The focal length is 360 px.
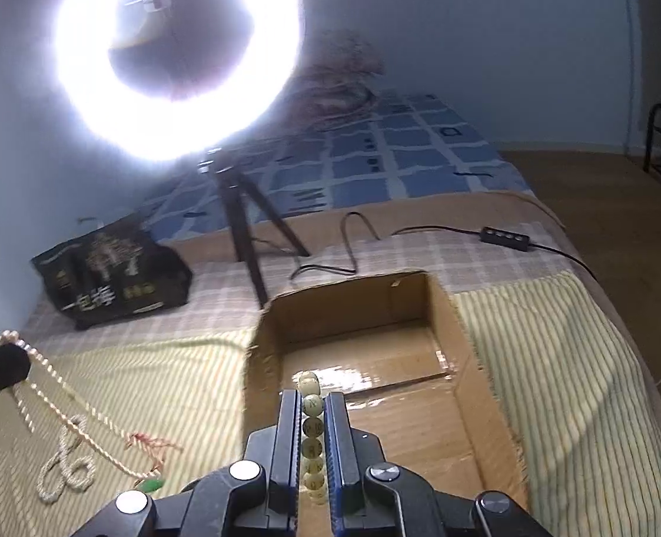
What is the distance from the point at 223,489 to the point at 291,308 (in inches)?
11.31

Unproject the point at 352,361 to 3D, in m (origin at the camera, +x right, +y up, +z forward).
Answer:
(0.022, -0.089, 0.340)

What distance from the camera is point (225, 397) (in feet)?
1.11

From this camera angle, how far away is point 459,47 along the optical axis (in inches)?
52.35

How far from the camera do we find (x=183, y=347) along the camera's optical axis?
40.8cm

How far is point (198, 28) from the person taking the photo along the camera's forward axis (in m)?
0.30

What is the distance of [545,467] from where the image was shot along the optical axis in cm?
21.6

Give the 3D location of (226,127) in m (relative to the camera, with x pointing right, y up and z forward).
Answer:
(-0.112, 0.159, 0.371)

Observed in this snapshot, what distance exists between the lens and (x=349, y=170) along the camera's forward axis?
804mm

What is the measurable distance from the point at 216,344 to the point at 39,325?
0.45m

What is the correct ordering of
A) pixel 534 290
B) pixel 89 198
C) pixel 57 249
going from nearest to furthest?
pixel 534 290, pixel 57 249, pixel 89 198

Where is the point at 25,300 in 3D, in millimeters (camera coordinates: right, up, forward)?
(-639, -48, 560)

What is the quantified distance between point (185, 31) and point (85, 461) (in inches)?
18.79

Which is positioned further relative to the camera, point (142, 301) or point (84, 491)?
point (142, 301)

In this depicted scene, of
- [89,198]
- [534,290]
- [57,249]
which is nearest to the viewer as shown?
[534,290]

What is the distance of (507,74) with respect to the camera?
137.1 cm

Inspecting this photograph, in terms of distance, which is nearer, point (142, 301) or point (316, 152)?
point (142, 301)

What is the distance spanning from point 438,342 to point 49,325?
2.148 ft

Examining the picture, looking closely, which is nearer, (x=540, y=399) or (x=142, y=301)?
(x=540, y=399)

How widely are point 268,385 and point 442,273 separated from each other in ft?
0.82

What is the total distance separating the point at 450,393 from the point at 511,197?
40.8cm

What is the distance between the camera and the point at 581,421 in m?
0.23

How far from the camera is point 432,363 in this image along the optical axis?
32.0 cm
